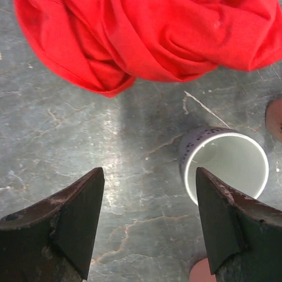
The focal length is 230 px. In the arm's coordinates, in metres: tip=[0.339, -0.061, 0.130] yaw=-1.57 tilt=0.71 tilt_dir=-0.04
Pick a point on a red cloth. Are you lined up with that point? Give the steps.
Red cloth: pixel (154, 35)
Where the gripper would land if it went straight down: (145, 140)
Gap right in the picture ≈ 0.008 m
Gap up in the picture ≈ 0.100 m
Picture right, in the arm's axes = (cos(yaw), sin(yaw)) = (cos(-1.57), sin(-1.57)) = (0.001, -1.000)
Picture up, in the arm's axes = (-sin(yaw), cos(yaw)) = (1.000, 0.001)
Move = gap right * picture right + gap up * picture up = 0.008 * (0.001, -1.000) + 0.100 * (1.000, 0.001) = (0.100, -0.008) m
Goal = tip + move = (0.339, -0.061) + (0.100, -0.008) = (0.439, -0.069) m
Length of the move = sqrt(0.100^2 + (-0.008)^2) = 0.100 m
Lined up (within 0.02 m)? 0.100 >= 0.02, so no
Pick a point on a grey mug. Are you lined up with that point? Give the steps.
Grey mug: pixel (225, 164)
Where the gripper would land if it went straight down: (145, 140)
Gap right in the picture ≈ 0.084 m
Gap up in the picture ≈ -0.023 m
Picture right, in the arm's axes = (cos(yaw), sin(yaw)) = (cos(-1.57), sin(-1.57)) = (0.001, -1.000)
Picture up, in the arm's axes = (-sin(yaw), cos(yaw)) = (1.000, 0.001)
Move = gap right * picture right + gap up * picture up = 0.084 * (0.001, -1.000) + (-0.023) * (1.000, 0.001) = (-0.023, -0.084) m
Goal = tip + move = (0.339, -0.061) + (-0.023, -0.084) = (0.316, -0.145) m
Length of the move = sqrt((-0.023)^2 + (-0.084)^2) = 0.087 m
Lined up (within 0.02 m)? 0.087 >= 0.02, so no
